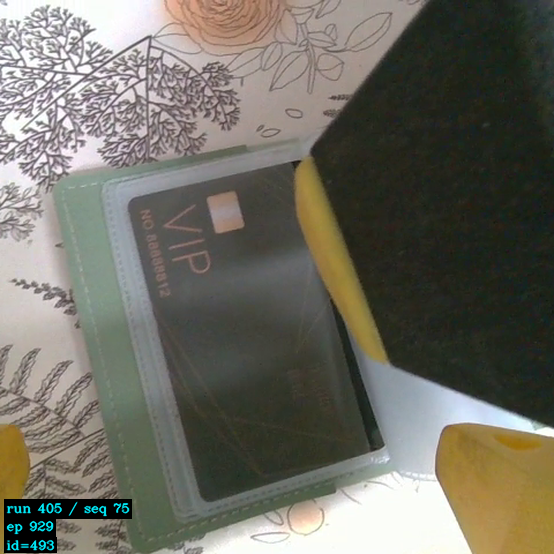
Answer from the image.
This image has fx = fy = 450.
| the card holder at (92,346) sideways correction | 4.3 cm left. |
